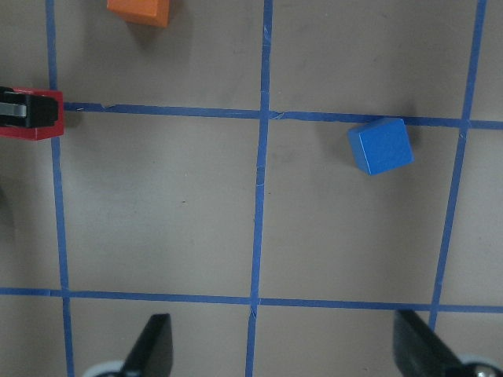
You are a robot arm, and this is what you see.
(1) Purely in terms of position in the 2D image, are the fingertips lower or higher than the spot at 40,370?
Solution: higher
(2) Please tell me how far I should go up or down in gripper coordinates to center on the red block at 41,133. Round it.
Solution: up by 9 cm
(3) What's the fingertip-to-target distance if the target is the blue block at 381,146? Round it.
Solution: 28 cm
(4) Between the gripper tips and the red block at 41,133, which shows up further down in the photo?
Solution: the gripper tips
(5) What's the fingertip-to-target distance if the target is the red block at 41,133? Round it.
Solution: 32 cm
